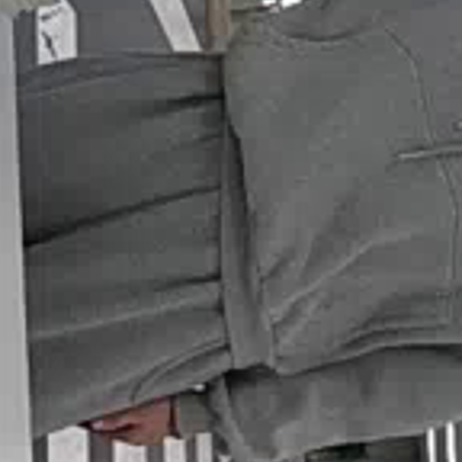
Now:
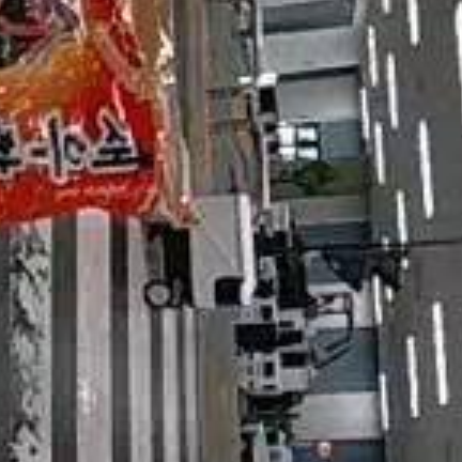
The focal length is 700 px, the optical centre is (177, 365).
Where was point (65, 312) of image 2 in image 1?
hidden
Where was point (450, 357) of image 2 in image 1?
out of view
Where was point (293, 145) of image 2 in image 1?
hidden
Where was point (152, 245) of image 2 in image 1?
hidden
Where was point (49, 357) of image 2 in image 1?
hidden
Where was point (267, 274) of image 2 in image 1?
hidden
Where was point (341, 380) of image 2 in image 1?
hidden
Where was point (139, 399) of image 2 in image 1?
hidden
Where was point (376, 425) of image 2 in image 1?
hidden
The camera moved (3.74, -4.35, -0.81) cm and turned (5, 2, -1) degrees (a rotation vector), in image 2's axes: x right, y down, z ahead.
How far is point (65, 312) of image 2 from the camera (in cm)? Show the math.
Same point in image 1: hidden, so can't triangulate
Estimated depth ≈ 310.5 cm
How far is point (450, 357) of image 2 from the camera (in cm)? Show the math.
Same point in image 1: out of view, so can't triangulate
Estimated depth ≈ 792.5 cm
